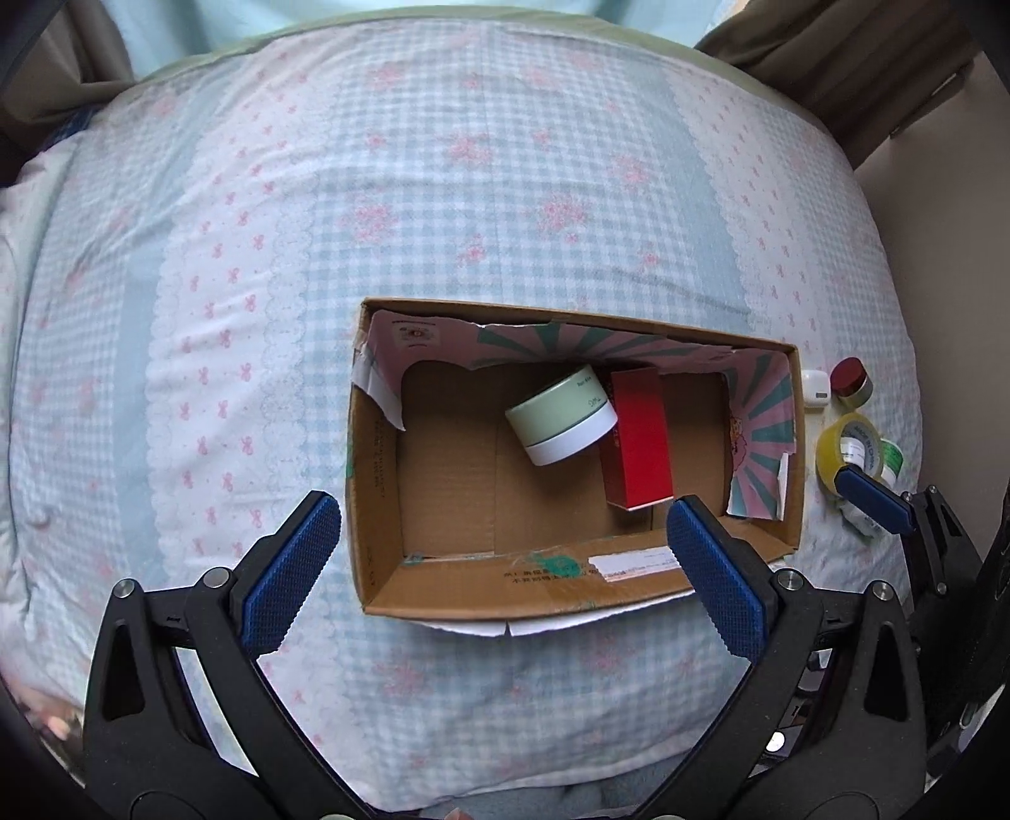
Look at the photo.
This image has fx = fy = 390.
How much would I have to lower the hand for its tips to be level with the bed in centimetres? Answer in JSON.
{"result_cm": 16.3}
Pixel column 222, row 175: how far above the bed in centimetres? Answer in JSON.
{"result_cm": 0.0}
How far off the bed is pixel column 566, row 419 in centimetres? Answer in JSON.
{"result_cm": 6.1}
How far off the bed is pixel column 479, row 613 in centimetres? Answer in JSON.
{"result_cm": 9.4}
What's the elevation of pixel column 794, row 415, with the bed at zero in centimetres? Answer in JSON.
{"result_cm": 8.8}
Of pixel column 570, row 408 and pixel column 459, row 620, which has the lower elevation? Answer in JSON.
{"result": "pixel column 570, row 408"}
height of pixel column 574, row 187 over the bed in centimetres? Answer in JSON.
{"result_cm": 0.0}
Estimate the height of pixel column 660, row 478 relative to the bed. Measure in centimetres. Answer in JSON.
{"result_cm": 3.4}
